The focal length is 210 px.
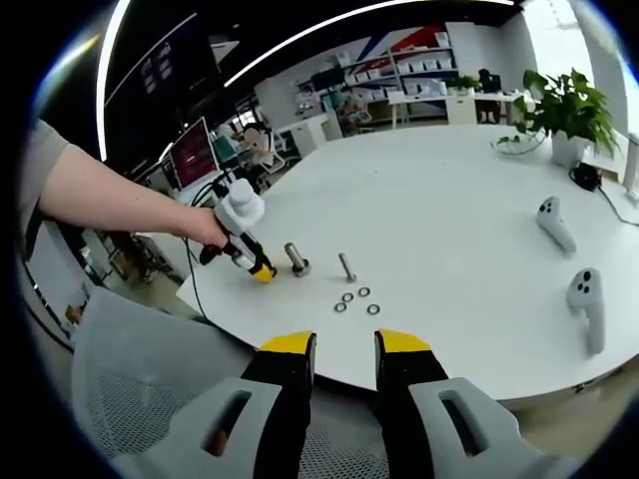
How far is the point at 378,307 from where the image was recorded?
295 mm

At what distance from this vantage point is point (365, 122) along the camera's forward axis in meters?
4.21

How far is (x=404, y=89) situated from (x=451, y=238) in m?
5.38

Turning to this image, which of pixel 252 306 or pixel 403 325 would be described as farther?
pixel 252 306

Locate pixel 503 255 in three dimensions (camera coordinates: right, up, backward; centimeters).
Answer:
(28.0, -2.7, -27.1)

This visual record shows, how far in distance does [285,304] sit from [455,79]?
360.0 centimetres

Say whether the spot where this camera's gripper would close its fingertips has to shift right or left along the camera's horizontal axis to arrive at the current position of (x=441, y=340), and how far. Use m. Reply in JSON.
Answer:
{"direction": "right", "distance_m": 0.123}

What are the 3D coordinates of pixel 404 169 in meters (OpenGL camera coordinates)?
(0.216, 0.222, -0.615)

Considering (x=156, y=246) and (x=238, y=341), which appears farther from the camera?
(x=156, y=246)

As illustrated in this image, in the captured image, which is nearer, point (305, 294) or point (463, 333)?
point (463, 333)

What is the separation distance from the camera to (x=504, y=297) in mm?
222

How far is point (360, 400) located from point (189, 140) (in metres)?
1.01

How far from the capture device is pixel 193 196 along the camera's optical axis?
664 millimetres

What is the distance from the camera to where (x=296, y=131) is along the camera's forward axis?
336.6 cm

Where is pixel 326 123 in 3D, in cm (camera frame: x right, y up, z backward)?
(-17.4, 225.1, -364.7)

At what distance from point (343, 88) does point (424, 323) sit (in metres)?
6.06

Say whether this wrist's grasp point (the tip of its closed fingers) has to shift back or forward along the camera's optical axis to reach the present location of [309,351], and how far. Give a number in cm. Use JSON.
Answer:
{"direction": "back", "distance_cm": 4.0}

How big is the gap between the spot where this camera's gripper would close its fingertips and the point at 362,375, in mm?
151

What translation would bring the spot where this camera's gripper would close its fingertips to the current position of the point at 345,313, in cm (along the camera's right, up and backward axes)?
(0.4, -5.7, -17.8)

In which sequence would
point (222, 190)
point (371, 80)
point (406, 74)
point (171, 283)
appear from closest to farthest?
point (222, 190), point (171, 283), point (406, 74), point (371, 80)

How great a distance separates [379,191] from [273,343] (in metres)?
0.52

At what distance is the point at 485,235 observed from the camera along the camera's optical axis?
0.32m

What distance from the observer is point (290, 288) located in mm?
384

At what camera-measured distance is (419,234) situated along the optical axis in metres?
0.38

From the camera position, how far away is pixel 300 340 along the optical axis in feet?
0.32

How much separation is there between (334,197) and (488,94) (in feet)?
11.45

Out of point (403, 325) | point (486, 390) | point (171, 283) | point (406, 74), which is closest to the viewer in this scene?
point (486, 390)
